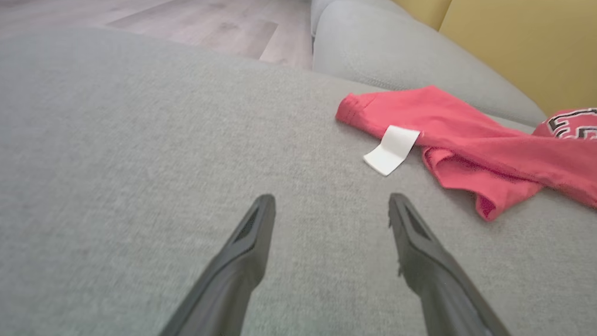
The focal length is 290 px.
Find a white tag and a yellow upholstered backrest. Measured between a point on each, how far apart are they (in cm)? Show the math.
White tag: pixel (388, 154), depth ≈ 24.3 cm
Yellow upholstered backrest: pixel (594, 43), depth ≈ 66.5 cm
Offset in the image plane ≈ 67.1 cm
Depth offset = 66.5 - 24.3 = 42.2 cm
Distance = √(offset in the image plane² + depth offset²) = √(67.1² + 42.2²) = 79.3 cm
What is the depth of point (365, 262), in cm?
16.3
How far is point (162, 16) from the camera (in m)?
1.579
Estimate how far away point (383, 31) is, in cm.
83.8
